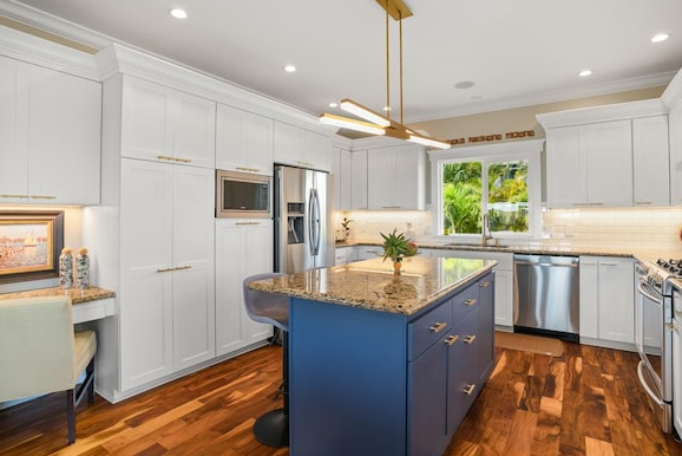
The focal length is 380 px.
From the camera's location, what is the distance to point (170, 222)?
3.06m

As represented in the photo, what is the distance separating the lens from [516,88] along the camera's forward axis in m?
4.37

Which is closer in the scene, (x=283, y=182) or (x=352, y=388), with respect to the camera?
(x=352, y=388)

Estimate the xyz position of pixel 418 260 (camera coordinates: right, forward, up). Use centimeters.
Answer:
(65, 321, -27)

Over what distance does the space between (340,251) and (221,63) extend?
108 inches

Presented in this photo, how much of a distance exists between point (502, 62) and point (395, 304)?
3116mm

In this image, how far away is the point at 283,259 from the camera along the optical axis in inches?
158

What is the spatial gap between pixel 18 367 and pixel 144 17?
249 cm

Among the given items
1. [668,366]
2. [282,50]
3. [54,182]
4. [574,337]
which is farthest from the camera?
[574,337]

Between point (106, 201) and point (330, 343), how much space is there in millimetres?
2113

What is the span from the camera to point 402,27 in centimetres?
304

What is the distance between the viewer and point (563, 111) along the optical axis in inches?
165

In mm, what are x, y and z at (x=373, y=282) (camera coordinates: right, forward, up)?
(184, 2144, -307)

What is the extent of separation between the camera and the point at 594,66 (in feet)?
12.3

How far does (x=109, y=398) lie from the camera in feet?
9.22

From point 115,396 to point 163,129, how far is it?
6.61 ft

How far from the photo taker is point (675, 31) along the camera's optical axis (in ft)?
10.0

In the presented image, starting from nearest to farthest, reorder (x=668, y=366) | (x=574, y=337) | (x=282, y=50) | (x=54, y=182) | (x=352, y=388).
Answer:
(x=352, y=388) < (x=668, y=366) < (x=54, y=182) < (x=282, y=50) < (x=574, y=337)

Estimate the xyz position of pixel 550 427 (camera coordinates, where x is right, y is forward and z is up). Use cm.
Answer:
(134, 244, -127)

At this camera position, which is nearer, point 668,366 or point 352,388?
point 352,388

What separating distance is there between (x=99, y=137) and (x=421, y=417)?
2.93 m

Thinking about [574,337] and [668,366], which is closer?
[668,366]

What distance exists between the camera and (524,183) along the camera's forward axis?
15.8 feet
